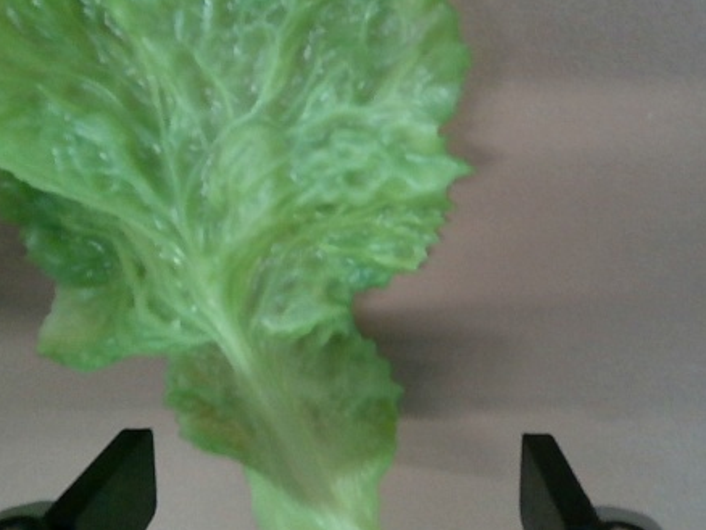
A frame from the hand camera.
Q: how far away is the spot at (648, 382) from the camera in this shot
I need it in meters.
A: 0.17 m
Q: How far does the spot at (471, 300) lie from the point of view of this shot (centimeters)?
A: 16 cm
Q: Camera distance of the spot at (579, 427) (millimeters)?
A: 181 mm
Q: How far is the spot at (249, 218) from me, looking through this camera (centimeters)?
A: 13 cm
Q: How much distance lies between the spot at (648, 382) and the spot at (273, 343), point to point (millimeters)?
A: 104 mm
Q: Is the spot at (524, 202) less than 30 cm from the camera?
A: yes
